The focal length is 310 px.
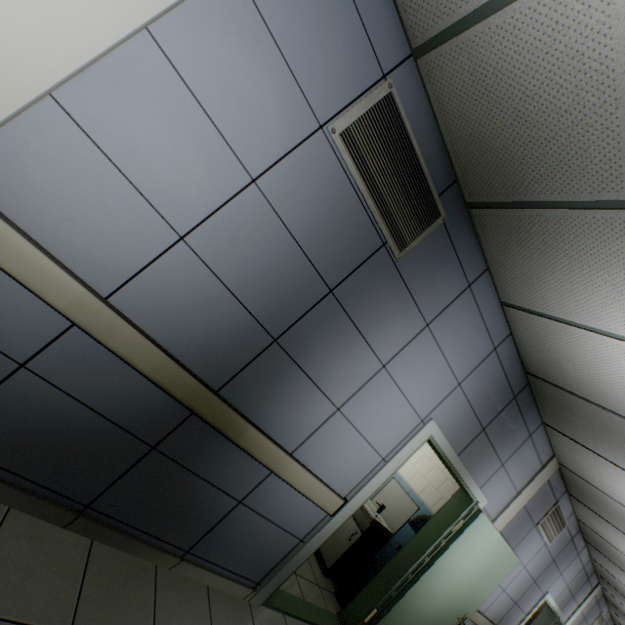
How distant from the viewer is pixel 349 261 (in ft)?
6.73

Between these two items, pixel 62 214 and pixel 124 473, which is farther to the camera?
pixel 124 473

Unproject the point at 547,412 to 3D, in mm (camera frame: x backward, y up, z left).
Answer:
(-3459, -1108, -2600)

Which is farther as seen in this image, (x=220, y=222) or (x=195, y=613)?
(x=195, y=613)

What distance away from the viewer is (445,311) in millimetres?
2547

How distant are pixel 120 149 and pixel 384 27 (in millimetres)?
1532

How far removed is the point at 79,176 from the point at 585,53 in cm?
215

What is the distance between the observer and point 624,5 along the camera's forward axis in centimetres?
107

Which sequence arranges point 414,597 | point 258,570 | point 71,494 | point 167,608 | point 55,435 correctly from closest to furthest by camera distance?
point 55,435 → point 71,494 → point 167,608 → point 258,570 → point 414,597

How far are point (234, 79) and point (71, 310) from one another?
53.2 inches

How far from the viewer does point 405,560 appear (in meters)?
3.61

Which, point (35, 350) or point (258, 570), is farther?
point (258, 570)

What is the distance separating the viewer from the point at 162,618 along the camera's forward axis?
190 centimetres

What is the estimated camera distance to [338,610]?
11.9 feet

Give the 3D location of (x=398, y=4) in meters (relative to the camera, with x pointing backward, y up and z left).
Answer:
(-1.66, 1.63, -0.46)

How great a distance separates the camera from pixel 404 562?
142 inches

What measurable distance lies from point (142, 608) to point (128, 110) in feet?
8.82

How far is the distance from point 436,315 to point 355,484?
5.34 ft

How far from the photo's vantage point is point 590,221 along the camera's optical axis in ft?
5.43

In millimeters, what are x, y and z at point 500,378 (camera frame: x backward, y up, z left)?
(-3141, -662, -1889)

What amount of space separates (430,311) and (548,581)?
21.9 ft

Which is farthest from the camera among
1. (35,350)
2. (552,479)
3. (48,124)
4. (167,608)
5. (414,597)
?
(552,479)

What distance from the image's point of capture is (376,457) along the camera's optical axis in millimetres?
2748
